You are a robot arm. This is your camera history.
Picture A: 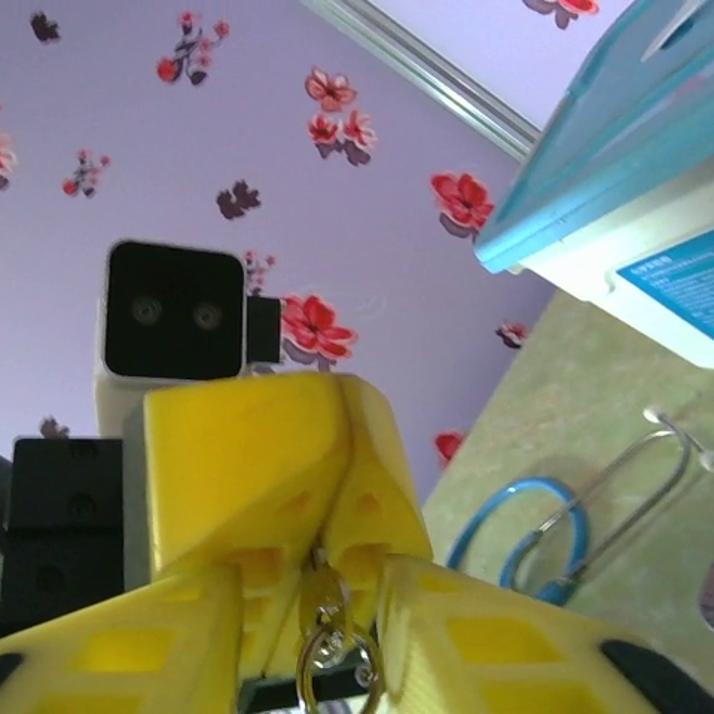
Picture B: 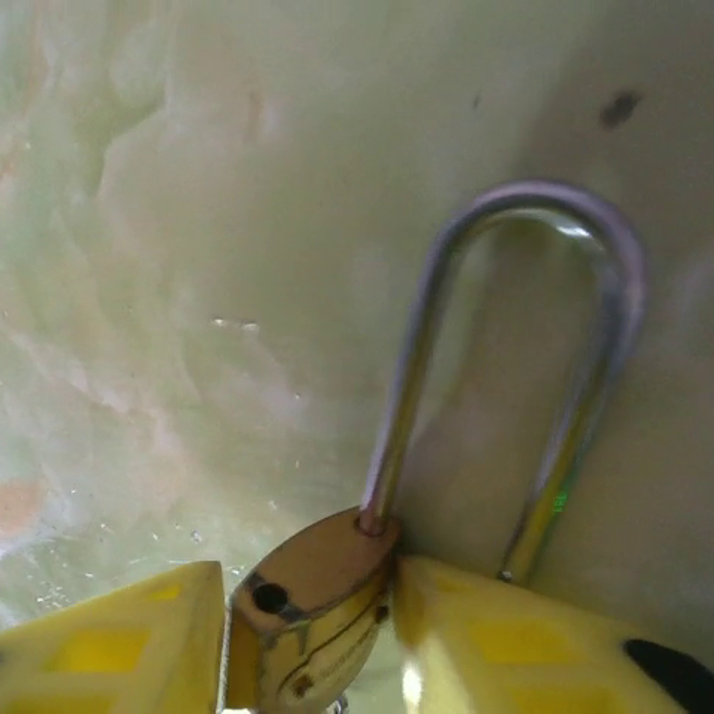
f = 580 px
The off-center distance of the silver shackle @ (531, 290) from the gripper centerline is 26 millimeters to the right.
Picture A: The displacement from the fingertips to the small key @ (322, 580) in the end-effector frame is 2 millimeters to the right, 1 millimeter up and 0 millimeters back.
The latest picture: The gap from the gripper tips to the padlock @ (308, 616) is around 15 millimeters.
